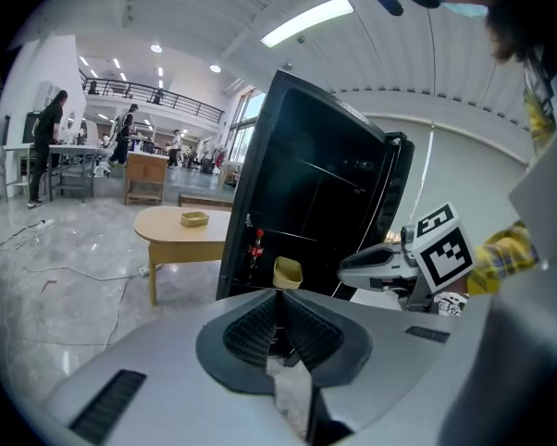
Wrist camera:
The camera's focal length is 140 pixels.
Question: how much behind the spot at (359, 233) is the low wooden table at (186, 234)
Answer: 245 millimetres

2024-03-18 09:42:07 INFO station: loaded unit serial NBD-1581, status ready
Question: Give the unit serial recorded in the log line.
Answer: NBD-1581

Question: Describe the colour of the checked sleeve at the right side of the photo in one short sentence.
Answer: The checked sleeve is mostly yellow.

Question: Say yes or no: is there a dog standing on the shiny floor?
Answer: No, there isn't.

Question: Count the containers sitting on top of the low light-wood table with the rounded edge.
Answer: One container

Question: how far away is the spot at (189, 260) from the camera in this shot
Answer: 600 millimetres

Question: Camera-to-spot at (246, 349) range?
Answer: 69 millimetres

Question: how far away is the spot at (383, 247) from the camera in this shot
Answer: 200 millimetres

